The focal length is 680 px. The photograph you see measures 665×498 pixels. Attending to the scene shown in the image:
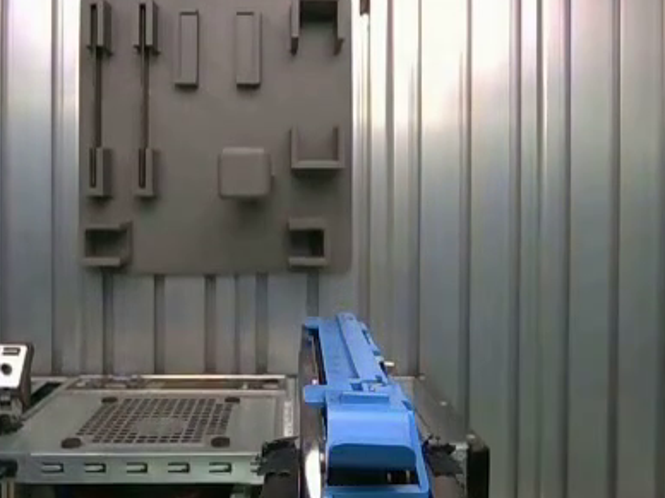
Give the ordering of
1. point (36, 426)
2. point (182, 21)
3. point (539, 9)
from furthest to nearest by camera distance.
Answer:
1. point (539, 9)
2. point (182, 21)
3. point (36, 426)

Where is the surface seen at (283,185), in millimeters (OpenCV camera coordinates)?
(-38, -49, 520)

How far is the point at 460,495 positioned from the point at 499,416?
43.5cm

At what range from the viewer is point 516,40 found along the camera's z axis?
53.4 cm

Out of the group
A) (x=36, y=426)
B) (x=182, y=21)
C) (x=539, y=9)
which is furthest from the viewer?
(x=539, y=9)

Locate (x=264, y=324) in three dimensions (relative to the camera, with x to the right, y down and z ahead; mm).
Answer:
(-53, 58, 531)

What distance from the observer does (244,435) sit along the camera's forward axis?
0.388 metres

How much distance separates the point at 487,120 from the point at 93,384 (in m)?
0.360

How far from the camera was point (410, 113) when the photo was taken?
20.90 inches

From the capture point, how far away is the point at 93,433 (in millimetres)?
387

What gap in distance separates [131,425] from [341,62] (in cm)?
30.3

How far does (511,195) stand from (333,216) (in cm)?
14.2

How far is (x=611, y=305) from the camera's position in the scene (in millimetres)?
548

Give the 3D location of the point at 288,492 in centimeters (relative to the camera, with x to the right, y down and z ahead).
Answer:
(-0.9, 4.8, 13.6)

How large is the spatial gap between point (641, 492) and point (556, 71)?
0.343 metres

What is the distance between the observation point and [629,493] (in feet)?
1.824

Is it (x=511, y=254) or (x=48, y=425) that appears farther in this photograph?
(x=511, y=254)

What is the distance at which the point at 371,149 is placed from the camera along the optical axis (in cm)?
53.0

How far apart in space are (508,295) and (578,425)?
4.66 inches

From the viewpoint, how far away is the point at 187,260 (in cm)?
51.9

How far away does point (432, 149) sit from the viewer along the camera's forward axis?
533 mm

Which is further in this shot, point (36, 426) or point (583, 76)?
point (583, 76)
